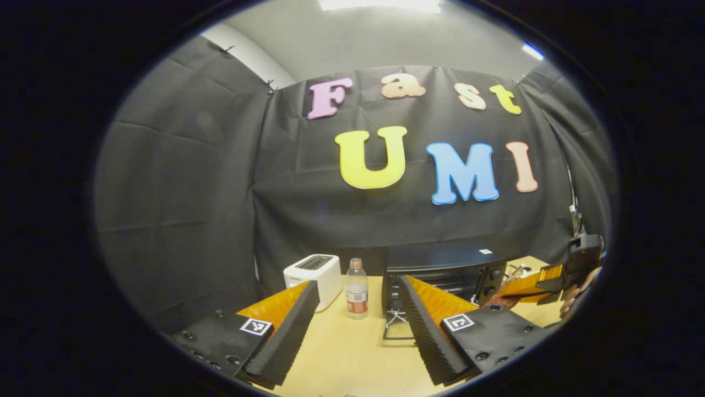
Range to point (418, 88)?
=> 0.806 m.
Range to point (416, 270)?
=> 0.391 m.
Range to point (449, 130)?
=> 0.747 m.
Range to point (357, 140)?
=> 0.841 m.
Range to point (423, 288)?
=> 0.117 m.
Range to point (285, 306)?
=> 0.092 m.
